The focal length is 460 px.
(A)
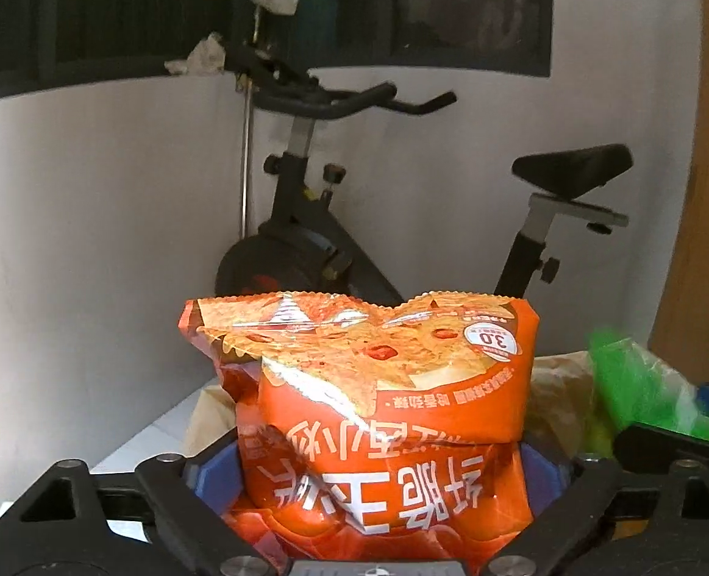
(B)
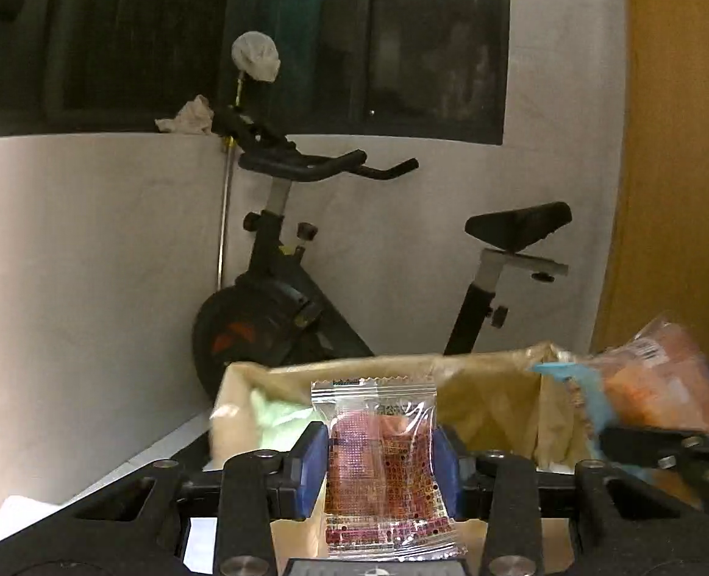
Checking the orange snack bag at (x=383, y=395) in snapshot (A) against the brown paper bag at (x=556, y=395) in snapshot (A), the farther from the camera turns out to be the brown paper bag.
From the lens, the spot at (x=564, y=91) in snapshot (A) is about ninety-four centimetres away.
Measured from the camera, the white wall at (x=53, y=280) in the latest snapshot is ninety-seven centimetres away.
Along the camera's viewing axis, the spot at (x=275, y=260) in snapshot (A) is one hundred fifteen centimetres out.
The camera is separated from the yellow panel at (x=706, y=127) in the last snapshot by forty-eight centimetres.
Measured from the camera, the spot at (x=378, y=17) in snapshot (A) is one hundred twenty-one centimetres away.
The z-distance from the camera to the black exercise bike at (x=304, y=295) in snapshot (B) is one hundred nineteen centimetres.
